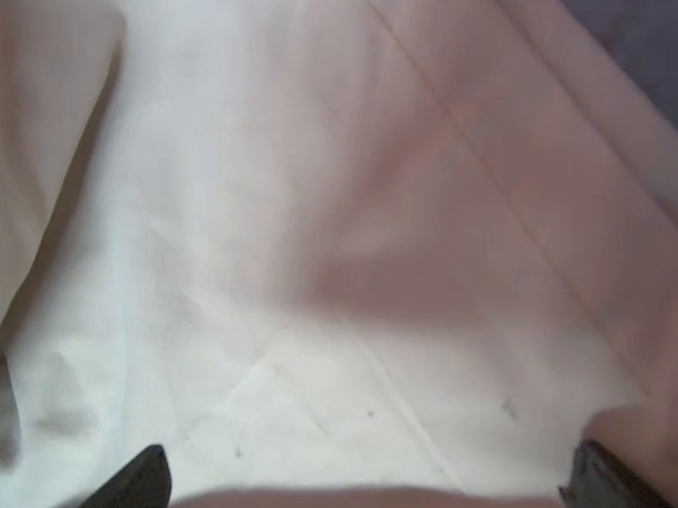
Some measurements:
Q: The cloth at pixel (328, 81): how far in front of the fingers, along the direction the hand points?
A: 6.0 centimetres ahead.
